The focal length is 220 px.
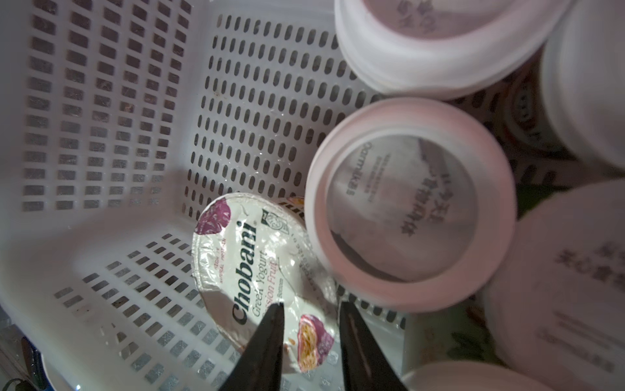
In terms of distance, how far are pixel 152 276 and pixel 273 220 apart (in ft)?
0.421

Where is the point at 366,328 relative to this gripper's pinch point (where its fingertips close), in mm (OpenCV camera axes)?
(20, -5, -17)

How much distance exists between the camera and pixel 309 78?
6.35 inches

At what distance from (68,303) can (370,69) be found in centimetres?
20.7

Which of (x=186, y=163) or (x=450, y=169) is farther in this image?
(x=186, y=163)

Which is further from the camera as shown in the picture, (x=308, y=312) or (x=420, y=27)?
(x=308, y=312)

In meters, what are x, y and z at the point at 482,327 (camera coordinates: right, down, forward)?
(0.084, 0.061, 0.105)

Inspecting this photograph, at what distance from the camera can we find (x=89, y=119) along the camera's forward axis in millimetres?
152

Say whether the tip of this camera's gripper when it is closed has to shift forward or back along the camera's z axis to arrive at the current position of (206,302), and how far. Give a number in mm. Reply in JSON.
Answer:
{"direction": "forward", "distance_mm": 38}

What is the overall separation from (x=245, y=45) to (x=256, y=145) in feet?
0.247

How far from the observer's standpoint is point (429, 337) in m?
0.105

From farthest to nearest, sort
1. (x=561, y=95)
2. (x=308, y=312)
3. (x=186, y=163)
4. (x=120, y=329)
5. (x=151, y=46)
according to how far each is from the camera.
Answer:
1. (x=186, y=163)
2. (x=151, y=46)
3. (x=120, y=329)
4. (x=308, y=312)
5. (x=561, y=95)

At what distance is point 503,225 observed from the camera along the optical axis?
67 mm

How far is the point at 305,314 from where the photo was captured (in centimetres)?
10.3

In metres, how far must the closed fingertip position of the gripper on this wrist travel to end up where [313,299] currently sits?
0.007

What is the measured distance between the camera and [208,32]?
0.187m

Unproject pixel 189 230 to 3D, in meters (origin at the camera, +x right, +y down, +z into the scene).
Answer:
(-0.114, 0.035, 0.210)

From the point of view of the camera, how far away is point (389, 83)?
7.8 centimetres

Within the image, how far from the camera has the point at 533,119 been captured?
8.9 cm

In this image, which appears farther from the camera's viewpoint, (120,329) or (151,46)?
(151,46)

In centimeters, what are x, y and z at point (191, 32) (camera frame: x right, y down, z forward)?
(-9.7, -12.3, 18.2)

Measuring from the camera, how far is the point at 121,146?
0.171 m

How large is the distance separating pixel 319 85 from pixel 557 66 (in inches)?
4.75

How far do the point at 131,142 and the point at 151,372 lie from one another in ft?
0.493

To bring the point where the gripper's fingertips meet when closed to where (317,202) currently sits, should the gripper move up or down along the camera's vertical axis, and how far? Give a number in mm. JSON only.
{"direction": "up", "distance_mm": 47}

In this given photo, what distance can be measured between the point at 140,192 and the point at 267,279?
0.154 metres

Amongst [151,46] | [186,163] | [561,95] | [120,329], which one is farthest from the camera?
[186,163]
